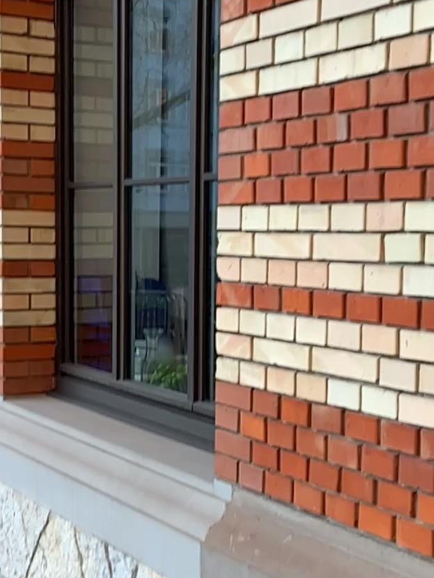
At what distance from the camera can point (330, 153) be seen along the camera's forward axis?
2.71 meters

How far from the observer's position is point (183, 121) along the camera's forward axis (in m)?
3.85

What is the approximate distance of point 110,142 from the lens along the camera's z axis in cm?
438

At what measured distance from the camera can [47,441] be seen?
4011 mm

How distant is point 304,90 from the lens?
279cm

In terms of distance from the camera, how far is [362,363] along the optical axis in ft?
8.60

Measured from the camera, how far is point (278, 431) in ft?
9.62

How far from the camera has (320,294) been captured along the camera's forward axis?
109 inches

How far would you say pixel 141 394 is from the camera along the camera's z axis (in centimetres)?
421
